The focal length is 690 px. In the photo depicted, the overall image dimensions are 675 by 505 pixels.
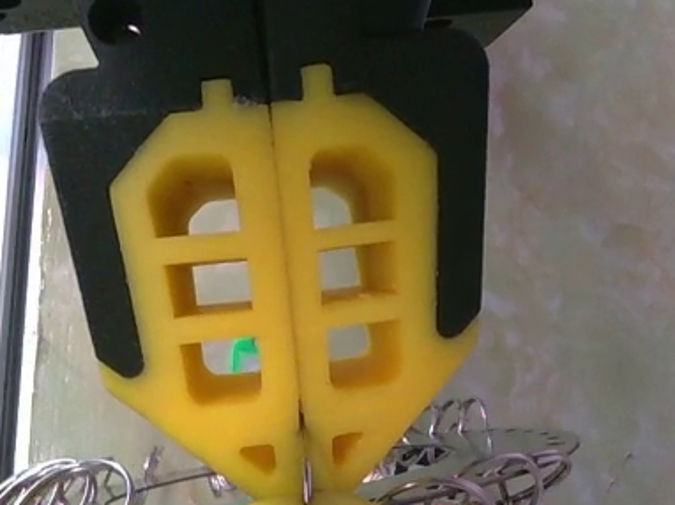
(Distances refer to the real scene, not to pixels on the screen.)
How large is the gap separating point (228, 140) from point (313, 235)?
16 mm

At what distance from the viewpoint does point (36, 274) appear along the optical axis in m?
0.260

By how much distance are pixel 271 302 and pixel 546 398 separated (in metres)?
0.215

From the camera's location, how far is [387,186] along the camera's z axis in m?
0.086

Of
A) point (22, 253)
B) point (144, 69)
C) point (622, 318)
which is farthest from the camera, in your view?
point (622, 318)

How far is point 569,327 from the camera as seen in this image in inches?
11.18

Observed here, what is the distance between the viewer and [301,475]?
96mm

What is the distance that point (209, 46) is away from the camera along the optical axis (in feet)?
0.255

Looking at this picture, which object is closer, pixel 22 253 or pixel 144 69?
pixel 144 69

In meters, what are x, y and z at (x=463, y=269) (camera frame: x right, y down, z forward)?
(0.016, 0.002, 0.091)

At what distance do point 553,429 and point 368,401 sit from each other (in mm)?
200

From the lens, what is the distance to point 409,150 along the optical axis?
0.084 meters

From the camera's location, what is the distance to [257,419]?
3.59 inches

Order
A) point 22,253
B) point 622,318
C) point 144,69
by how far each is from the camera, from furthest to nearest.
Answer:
point 622,318 > point 22,253 > point 144,69

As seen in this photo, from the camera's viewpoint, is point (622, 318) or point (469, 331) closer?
point (469, 331)

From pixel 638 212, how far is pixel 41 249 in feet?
0.817

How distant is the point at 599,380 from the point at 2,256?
24.1 centimetres

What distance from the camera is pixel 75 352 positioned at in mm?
254

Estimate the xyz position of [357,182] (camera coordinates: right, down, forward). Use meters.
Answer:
(0.003, -0.009, 0.091)

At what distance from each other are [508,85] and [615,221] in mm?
76

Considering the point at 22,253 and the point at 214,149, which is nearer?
the point at 214,149

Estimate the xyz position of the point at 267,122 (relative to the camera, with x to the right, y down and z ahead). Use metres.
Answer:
(-0.008, -0.015, 0.080)

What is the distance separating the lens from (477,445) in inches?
10.38
